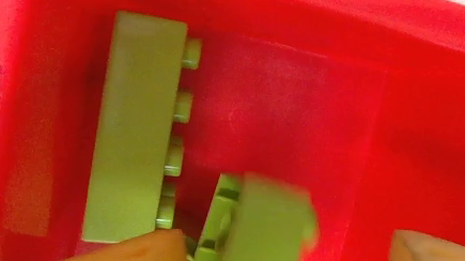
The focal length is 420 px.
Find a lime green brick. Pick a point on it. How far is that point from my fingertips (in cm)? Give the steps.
Where the fingertips would meet: pixel (288, 250), depth ≈ 9.4 cm
Lime green brick: pixel (148, 52), depth ≈ 11.2 cm
Forward = object depth − fingertip depth = 11.2 − 9.4 = 1.8 cm
Right of the fingertips ≈ -3.7 cm
Down from the fingertips ≈ -4.6 cm
Straight-line distance = √(forward² + right² + down²) = √(1.8² + (-3.7)² + (-4.6)²) = 6.2 cm
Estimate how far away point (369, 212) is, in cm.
15.1
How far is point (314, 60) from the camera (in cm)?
15.3
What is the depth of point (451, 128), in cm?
11.7
